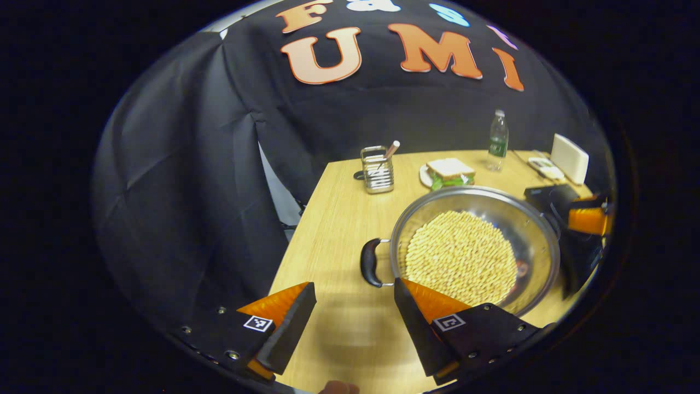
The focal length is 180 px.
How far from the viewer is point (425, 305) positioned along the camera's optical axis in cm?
8.5

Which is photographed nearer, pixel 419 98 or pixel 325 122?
pixel 419 98

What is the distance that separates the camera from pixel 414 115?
0.545m

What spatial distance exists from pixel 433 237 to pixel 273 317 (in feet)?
0.810

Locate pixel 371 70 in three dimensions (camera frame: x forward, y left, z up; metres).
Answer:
(0.438, -0.075, 0.504)

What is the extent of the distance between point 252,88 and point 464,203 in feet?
2.553

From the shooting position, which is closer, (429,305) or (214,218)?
(429,305)

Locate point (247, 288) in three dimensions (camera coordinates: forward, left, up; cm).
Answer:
(47.9, 38.0, -37.9)

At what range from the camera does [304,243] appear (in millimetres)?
291

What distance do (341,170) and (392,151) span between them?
0.239 m

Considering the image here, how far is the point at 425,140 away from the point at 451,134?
4.92 inches

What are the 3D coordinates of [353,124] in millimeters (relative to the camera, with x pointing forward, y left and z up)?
(606, -12, 322)

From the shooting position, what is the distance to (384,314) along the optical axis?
16.2cm

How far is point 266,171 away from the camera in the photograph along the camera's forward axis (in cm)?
63.1

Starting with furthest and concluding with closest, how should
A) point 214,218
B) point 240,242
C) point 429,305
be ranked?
point 240,242, point 214,218, point 429,305

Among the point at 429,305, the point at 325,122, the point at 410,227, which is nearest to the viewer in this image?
the point at 429,305

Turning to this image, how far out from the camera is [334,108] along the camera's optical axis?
561mm

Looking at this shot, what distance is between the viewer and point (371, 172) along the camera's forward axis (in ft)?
1.223

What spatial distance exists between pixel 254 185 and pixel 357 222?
0.454 meters

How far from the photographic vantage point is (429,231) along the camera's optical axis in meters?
0.255

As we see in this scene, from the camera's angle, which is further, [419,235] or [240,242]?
[240,242]

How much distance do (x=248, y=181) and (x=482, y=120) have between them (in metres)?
0.952

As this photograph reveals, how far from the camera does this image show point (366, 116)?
0.575 metres
